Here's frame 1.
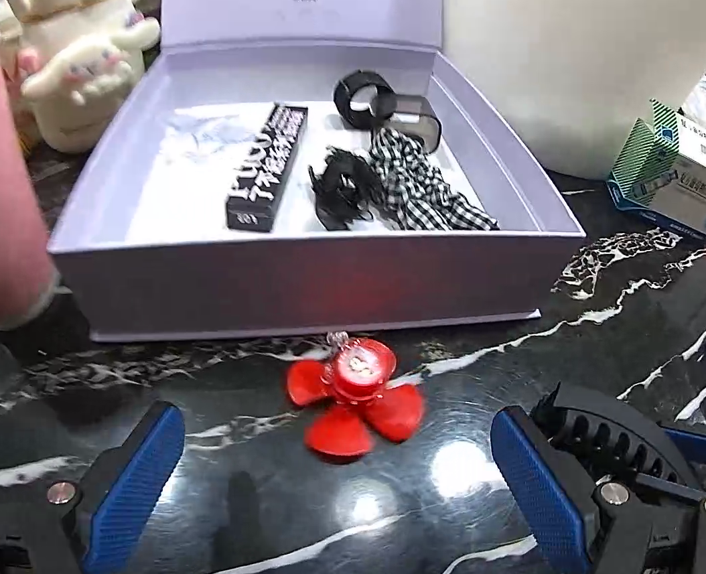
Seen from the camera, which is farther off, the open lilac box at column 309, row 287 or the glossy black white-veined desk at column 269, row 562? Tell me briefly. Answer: Probably the open lilac box.
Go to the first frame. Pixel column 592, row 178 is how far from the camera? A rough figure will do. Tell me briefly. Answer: Roughly 30 centimeters.
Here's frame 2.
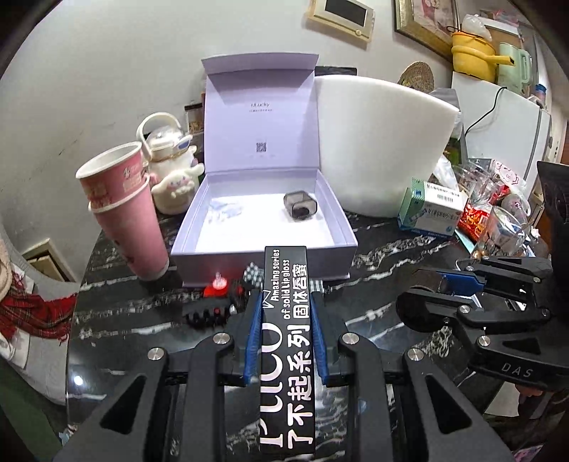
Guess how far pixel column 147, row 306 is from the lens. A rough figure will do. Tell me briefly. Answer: 24 centimeters.
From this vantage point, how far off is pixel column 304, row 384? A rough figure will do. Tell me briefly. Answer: About 8 centimeters from the camera.
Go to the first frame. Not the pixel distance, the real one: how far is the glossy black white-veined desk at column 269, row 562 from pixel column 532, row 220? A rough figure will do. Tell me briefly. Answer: They're about 20 centimeters apart.
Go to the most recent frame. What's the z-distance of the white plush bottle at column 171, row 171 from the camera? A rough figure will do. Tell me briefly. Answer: It's 32 centimeters away.
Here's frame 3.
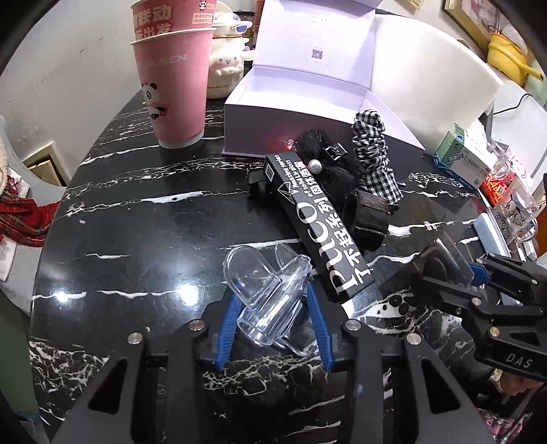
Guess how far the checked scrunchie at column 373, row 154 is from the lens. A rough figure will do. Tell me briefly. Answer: It's 16 centimeters away.
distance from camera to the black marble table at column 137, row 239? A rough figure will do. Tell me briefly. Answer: Estimated at 14 centimeters.
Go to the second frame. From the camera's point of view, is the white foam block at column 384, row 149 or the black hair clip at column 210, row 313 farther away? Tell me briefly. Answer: The white foam block is further.
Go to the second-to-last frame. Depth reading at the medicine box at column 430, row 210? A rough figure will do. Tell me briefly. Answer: 32 centimeters or so.
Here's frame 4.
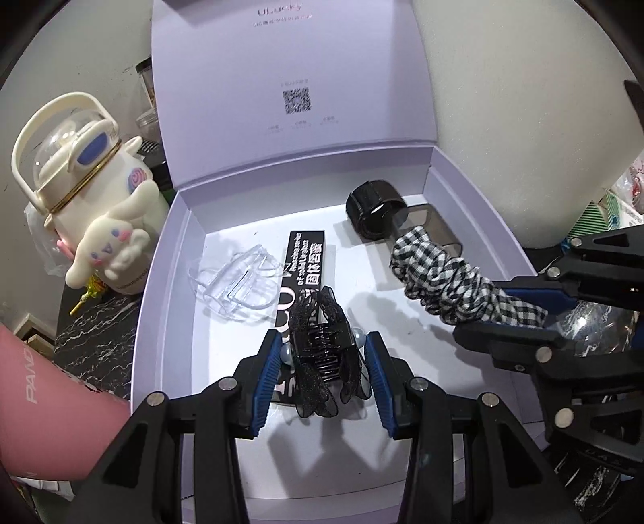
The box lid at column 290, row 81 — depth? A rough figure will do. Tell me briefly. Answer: Around 14 centimeters.
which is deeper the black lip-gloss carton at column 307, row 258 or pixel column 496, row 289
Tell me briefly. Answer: The black lip-gloss carton at column 307, row 258, it's more distant.
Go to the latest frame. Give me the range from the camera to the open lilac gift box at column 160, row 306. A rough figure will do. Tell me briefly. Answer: 13 centimeters.
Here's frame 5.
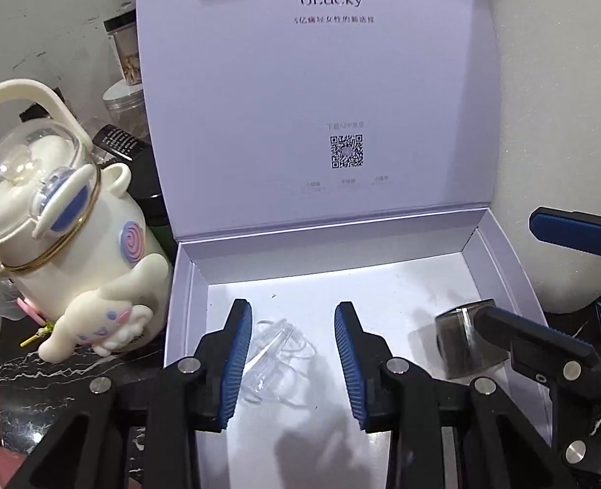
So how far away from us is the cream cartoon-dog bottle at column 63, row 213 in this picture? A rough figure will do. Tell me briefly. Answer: 10 centimeters from the camera.
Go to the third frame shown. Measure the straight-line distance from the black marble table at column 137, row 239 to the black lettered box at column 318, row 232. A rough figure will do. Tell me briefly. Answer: approx 13 centimeters
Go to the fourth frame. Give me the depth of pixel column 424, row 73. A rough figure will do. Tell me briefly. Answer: It's about 14 centimeters away.
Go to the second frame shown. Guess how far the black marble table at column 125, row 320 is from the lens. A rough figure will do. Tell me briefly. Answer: 22 centimeters from the camera.
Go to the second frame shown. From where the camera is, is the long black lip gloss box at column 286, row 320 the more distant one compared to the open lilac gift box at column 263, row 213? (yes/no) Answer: no
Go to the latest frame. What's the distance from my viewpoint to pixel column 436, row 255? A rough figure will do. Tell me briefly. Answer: Its depth is about 23 centimeters.
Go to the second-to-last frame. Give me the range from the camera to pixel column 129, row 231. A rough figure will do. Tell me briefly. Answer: That's 13 centimeters.
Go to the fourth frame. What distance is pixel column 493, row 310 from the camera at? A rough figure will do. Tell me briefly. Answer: Maybe 9 centimeters.
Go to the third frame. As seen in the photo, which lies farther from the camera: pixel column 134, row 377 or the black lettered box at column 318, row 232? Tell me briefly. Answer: The black lettered box at column 318, row 232, by depth.
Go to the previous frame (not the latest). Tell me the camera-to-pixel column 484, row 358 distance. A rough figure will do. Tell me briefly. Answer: Somewhere near 13 centimeters.
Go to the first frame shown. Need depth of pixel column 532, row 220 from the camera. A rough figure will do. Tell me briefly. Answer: 20 centimeters.
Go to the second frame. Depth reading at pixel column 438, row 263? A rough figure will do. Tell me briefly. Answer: Maybe 30 centimeters.
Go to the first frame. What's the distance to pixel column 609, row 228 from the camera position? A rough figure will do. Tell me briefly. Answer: 27 centimeters.
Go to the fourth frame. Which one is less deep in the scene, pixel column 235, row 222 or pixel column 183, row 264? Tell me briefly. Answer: Pretty sure it's pixel column 183, row 264.
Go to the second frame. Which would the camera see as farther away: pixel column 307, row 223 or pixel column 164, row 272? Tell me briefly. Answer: It's pixel column 307, row 223.
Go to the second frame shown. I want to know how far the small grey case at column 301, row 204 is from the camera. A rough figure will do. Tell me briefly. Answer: Looks like 36 centimeters.
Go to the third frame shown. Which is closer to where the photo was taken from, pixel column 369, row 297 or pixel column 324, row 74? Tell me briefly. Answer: Pixel column 369, row 297 is closest.
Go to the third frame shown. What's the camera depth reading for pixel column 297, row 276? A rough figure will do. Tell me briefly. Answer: The depth is 13 centimeters.
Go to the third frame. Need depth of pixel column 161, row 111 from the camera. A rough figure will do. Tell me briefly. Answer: Somewhere near 16 centimeters.
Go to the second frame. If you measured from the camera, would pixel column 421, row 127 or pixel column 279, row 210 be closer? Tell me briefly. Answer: It looks like pixel column 421, row 127 is nearer.
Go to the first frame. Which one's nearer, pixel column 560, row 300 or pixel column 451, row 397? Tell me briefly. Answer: Pixel column 451, row 397 is closer to the camera.
